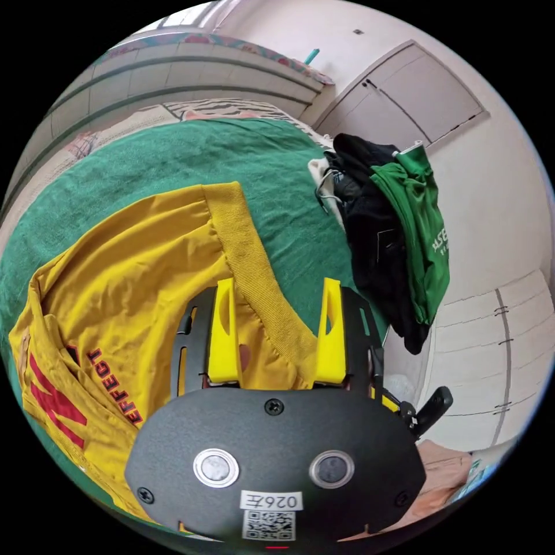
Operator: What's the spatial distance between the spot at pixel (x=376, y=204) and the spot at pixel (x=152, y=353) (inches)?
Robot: 16.4in
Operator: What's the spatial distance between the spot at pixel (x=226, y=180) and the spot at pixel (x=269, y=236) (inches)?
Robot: 5.3in
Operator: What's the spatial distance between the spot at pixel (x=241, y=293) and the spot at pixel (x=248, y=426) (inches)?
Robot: 6.3in
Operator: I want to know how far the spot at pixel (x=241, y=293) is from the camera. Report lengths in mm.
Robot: 192mm
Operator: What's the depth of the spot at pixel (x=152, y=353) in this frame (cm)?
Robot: 13.8cm
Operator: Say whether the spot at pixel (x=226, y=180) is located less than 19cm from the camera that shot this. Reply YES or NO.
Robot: NO
